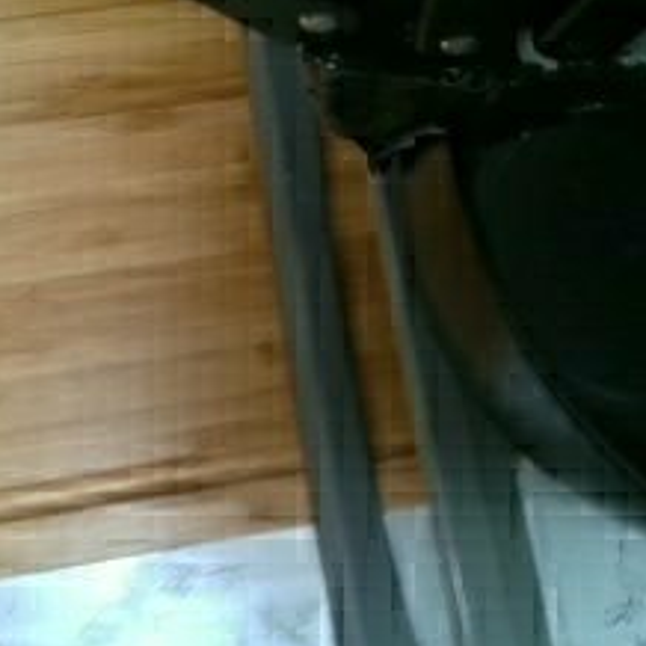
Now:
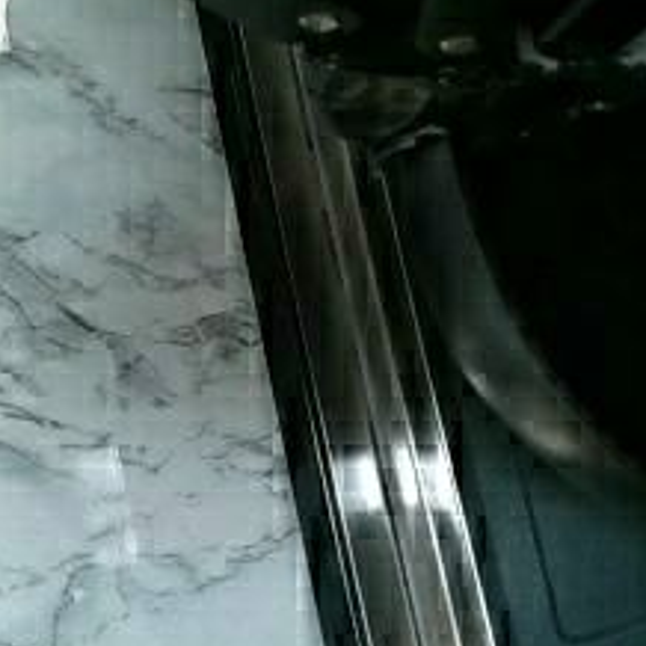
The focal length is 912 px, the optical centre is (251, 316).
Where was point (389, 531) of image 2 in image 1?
out of view
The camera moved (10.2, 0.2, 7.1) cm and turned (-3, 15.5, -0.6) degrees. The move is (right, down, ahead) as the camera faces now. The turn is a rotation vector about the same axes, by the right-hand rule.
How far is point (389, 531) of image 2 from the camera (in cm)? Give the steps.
In image 1: out of view, so can't triangulate
Depth by eye ~ 22.0 cm
